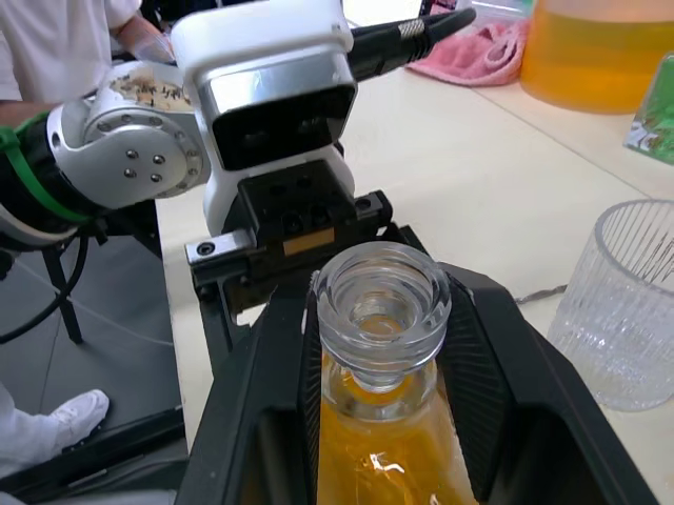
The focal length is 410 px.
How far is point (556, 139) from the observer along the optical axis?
0.42 m

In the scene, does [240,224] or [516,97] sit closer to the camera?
[240,224]

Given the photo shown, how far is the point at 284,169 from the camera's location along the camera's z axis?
138 millimetres

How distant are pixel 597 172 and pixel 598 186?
0.082 feet

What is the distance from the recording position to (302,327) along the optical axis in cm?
6.9

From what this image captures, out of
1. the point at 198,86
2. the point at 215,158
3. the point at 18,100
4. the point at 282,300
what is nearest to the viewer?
the point at 282,300

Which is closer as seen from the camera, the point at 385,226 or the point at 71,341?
the point at 385,226

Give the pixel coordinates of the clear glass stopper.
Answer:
(381, 305)

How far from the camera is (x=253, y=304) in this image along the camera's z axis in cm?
14.4

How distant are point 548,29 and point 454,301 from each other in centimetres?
48.6

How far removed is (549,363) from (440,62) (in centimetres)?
56.7

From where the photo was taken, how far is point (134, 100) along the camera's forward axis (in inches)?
7.13

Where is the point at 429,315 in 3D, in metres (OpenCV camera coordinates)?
(0.018, 0.014, 0.081)

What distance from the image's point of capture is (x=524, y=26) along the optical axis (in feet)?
1.62

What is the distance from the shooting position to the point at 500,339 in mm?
65

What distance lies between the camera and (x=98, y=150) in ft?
0.61

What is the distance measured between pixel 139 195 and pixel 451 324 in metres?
0.18

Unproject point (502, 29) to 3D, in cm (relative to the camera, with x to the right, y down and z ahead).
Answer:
(21.8, -28.5, 54.1)
